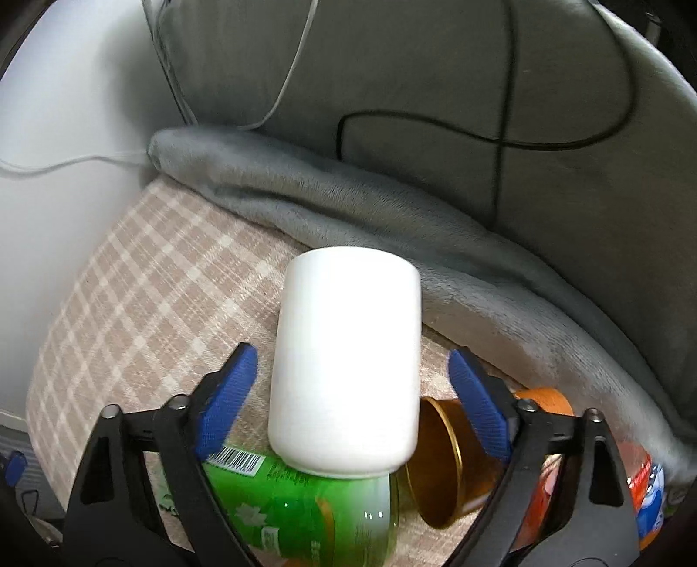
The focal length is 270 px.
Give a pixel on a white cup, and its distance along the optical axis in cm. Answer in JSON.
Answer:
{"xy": [344, 371], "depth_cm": 9.6}

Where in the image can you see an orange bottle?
(641, 489)

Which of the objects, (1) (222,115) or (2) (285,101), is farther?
(1) (222,115)

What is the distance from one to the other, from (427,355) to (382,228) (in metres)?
0.08

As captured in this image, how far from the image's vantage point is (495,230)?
5.47 inches

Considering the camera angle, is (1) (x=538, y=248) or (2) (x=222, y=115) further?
(2) (x=222, y=115)

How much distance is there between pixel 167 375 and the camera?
5.99 inches

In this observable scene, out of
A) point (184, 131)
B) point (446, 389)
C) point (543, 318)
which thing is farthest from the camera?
point (184, 131)

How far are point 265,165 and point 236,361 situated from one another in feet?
0.47

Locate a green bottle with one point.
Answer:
(301,506)

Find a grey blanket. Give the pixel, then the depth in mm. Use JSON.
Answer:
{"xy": [392, 218], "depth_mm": 155}

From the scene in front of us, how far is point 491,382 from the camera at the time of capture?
81 millimetres

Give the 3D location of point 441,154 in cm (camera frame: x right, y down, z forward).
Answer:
(4.8, -6.4, 12.6)

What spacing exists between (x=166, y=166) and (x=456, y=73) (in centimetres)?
28.0

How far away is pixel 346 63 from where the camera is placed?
11.0 cm

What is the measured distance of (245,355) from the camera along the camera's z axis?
3.81 inches

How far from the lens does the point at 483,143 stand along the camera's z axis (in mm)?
104

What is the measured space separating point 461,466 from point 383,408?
40 millimetres

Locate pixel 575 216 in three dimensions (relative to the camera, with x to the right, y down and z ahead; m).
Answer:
(0.112, -0.029, 0.096)

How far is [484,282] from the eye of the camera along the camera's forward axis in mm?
136

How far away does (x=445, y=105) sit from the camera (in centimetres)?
10.2
